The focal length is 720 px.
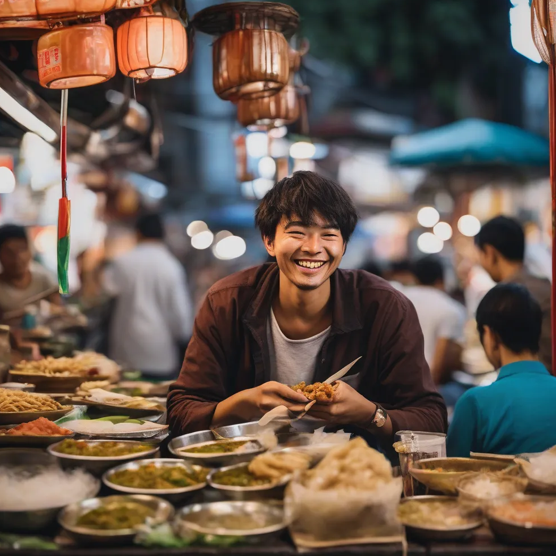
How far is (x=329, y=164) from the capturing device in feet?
68.9

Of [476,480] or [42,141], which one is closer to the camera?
[476,480]

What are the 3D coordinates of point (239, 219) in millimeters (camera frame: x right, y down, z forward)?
(-1208, -1847, 22516)

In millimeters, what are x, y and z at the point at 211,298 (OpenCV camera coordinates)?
(-368, 116, 3985)

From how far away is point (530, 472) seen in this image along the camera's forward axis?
2790 mm

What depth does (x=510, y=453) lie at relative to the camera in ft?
12.0

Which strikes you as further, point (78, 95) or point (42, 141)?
point (42, 141)

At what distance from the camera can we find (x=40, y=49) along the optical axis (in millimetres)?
3634

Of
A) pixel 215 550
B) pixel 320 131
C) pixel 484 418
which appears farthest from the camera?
pixel 320 131

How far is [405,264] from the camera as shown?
370 inches

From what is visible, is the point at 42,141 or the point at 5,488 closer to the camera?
the point at 5,488

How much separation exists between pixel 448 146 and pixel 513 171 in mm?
1285

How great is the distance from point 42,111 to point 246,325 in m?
2.56

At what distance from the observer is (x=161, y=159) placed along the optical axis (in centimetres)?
2217

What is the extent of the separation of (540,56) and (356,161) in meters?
16.5

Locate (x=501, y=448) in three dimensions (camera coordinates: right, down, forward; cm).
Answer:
(115, 87, 368)

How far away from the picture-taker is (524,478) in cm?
282

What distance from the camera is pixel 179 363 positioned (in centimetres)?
877

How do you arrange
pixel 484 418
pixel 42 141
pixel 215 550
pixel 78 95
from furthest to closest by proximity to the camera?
pixel 42 141
pixel 78 95
pixel 484 418
pixel 215 550

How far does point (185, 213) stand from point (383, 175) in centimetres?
981

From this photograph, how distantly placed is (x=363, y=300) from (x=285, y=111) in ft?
7.23

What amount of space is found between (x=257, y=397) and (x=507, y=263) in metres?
3.58

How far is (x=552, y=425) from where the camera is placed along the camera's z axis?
357cm
